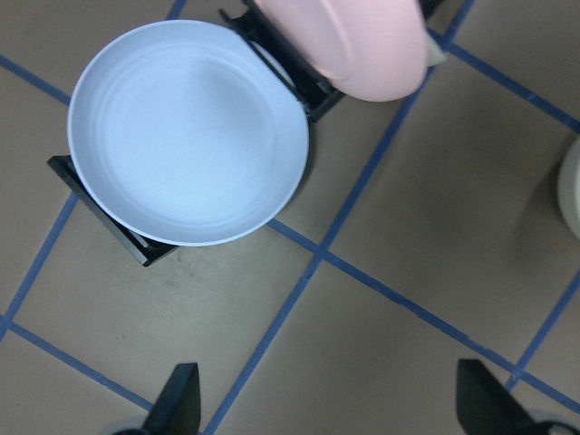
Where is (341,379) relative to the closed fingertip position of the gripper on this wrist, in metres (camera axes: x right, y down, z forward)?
(0.040, 0.113, 0.288)

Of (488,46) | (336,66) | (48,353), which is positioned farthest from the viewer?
(48,353)

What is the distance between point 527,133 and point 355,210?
7.39 inches

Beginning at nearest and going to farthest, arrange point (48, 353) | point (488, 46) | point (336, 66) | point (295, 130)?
point (336, 66) → point (295, 130) → point (488, 46) → point (48, 353)

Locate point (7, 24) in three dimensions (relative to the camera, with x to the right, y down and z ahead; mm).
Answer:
(-283, -194, 415)

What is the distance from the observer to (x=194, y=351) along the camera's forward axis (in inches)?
17.61

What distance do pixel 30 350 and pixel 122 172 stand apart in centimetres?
23.2

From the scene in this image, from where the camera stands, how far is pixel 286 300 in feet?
1.45

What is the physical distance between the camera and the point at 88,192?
1.192 ft

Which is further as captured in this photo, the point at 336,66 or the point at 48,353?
the point at 48,353

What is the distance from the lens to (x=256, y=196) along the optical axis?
390mm

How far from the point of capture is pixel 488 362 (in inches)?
17.51

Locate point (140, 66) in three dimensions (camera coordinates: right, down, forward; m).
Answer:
(-0.136, -0.137, 0.378)

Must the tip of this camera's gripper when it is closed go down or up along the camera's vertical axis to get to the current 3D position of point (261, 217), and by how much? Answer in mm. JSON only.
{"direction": "up", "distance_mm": 59}

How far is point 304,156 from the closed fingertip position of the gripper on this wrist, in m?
0.25

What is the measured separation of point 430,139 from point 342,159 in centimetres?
9.0

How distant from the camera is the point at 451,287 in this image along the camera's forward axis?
17.21 inches

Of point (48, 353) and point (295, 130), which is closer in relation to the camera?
point (295, 130)

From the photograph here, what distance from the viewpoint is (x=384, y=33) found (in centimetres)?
25.1

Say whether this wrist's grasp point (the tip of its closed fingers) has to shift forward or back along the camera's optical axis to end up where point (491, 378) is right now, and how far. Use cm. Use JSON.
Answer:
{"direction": "back", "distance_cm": 3.0}

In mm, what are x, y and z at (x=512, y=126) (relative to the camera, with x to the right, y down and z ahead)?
(220, -93, 420)

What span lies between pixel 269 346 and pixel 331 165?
7.92 inches

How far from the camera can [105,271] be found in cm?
43.9

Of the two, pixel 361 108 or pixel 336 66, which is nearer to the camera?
pixel 336 66

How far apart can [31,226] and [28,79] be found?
148 millimetres

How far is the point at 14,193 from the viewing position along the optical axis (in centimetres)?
43.1

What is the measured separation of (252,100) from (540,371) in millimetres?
409
